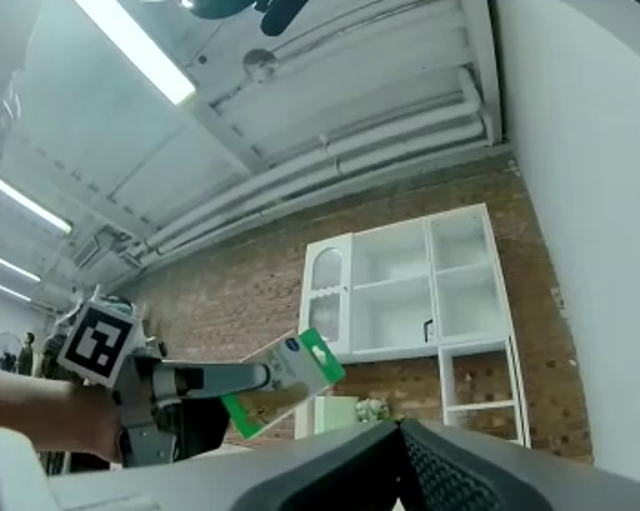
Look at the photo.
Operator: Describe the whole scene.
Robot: A tilted, wide-angle view shows a room with a brick wall, a white ceiling with pipes and long bright lights, and a plain white wall on the right. White cabinets and shelves stand against the brick. On the left, a person's arm reaches in by a gripper device with a black-and-white square marker, which holds a green and white package.
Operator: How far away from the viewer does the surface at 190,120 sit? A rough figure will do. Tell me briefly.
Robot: I'd say 189 cm.
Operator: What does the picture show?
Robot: A gripper with a square marker holds up a green and white package in front of white cabinets on a brick wall.
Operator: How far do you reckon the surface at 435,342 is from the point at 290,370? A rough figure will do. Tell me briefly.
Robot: It's about 87 cm.
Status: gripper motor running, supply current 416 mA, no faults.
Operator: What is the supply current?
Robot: 416 mA
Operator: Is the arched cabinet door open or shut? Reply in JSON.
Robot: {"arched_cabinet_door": "shut"}
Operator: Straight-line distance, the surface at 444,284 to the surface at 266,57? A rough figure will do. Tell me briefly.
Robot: Straight line: 141 cm.
